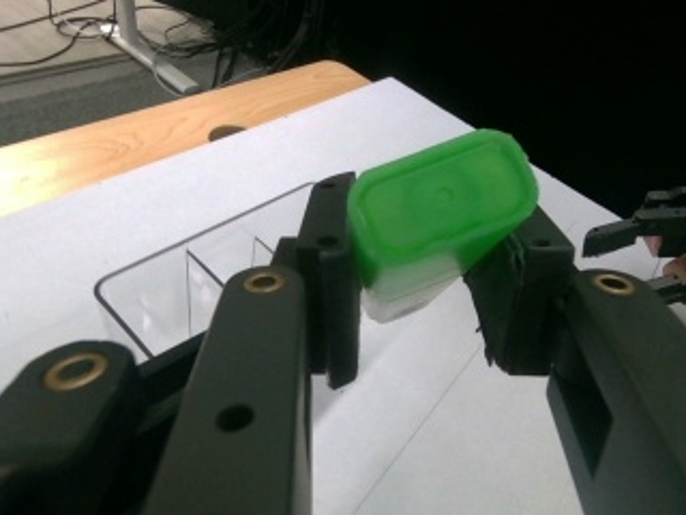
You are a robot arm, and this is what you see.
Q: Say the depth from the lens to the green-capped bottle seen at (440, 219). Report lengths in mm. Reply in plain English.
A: Its depth is about 78 mm.
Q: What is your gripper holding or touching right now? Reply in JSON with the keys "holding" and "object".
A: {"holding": true, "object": "small container with a green top and a whitish, translucent body"}
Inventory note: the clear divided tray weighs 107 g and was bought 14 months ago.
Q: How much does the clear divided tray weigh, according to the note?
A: The clear divided tray weighs 107 g.
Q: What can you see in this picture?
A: A black gripper holds a small container with a green top above a white-covered wooden table, with a clear divided tray behind it and another black gripper partly visible at the right.
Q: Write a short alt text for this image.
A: Black gripper jaws hold a green-topped container over a white tabletop.
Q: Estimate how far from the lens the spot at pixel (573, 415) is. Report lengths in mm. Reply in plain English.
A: Somewhere near 75 mm.
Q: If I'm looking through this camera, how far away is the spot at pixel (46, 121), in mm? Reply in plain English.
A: Estimated at 1348 mm.
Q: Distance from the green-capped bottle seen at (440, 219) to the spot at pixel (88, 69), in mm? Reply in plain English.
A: They're about 1811 mm apart.
